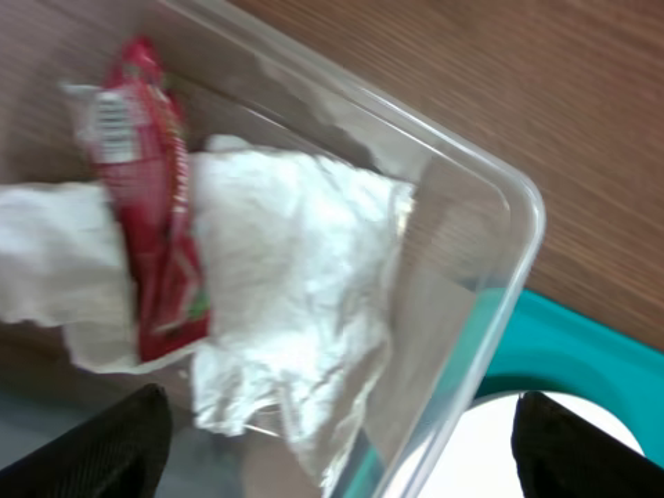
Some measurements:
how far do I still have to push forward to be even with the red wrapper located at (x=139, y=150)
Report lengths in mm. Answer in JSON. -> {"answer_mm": 126}
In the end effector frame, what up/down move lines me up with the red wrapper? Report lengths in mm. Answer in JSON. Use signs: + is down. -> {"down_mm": -25}
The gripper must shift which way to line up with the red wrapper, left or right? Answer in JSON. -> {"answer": "left"}
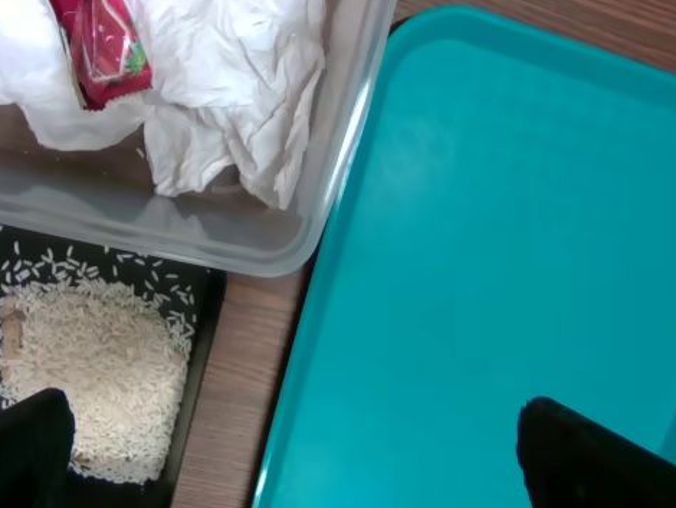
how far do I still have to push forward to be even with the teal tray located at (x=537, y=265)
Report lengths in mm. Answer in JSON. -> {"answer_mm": 194}
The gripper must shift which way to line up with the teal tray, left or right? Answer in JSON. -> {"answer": "right"}
